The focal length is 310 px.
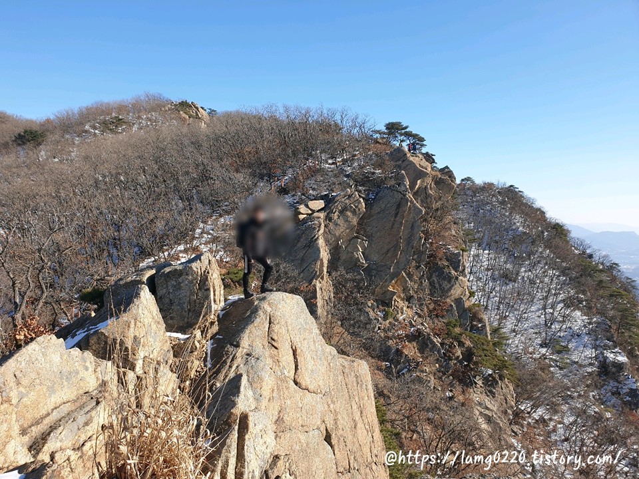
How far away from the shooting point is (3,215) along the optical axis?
49.2 ft

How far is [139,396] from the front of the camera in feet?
7.93

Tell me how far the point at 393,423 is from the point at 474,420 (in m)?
4.08

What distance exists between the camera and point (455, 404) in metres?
16.4

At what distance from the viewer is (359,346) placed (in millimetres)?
16297

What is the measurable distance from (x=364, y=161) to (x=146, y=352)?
64.2 feet

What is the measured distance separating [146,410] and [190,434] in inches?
14.8

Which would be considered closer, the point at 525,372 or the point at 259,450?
the point at 259,450

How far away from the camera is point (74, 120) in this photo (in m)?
37.5

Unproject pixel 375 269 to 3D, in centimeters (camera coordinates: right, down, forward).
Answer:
(327, 178, 1842)

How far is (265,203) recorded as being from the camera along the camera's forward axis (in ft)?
20.2

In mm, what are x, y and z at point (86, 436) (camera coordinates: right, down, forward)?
(-1787, 1511, 2406)

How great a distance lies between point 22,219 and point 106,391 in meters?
17.0

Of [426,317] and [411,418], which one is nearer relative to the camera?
[411,418]

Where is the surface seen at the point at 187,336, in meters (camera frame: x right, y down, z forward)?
(-2.06, 1.52, 4.89)

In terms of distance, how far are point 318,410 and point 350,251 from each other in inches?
521

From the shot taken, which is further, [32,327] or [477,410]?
[477,410]

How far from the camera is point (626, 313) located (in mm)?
37094

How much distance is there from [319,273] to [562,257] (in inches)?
1726

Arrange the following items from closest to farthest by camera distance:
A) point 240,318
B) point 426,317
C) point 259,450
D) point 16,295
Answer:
point 259,450 < point 240,318 < point 16,295 < point 426,317

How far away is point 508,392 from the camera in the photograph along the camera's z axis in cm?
2202

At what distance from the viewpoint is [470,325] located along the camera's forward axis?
76.9ft

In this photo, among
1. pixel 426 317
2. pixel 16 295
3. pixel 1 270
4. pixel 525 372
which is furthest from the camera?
pixel 525 372
